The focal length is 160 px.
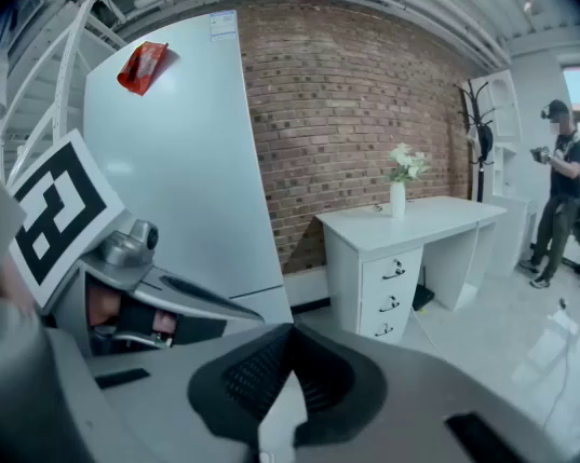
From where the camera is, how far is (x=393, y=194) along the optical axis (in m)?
0.71

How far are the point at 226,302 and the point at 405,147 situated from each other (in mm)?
886

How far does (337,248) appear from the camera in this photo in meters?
0.81

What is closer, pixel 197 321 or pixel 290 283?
pixel 197 321

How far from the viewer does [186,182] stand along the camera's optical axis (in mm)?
360

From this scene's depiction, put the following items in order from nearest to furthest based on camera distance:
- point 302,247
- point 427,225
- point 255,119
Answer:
point 427,225 < point 255,119 < point 302,247

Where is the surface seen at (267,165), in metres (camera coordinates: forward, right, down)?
(0.949, -0.137, -0.398)

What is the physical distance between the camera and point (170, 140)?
1.068 ft

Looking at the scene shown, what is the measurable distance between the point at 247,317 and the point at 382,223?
2.407 ft

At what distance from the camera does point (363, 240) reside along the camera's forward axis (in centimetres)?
55.3

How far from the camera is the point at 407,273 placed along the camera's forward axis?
61.8 centimetres

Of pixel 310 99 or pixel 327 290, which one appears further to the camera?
pixel 327 290

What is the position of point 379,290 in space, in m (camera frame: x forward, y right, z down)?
(0.621, 0.384, 0.253)

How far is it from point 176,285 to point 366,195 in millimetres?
1199

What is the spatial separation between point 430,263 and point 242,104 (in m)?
1.51

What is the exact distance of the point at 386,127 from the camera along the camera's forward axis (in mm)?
971

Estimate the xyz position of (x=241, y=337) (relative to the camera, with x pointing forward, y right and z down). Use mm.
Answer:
(77, -27, 57)

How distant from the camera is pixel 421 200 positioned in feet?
3.46

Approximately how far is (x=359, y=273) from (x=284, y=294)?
303 millimetres

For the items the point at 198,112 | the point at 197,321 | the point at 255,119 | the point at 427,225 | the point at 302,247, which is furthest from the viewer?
the point at 302,247

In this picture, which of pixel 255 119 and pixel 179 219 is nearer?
pixel 179 219

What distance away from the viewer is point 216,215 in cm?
39.1

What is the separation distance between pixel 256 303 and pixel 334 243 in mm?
529
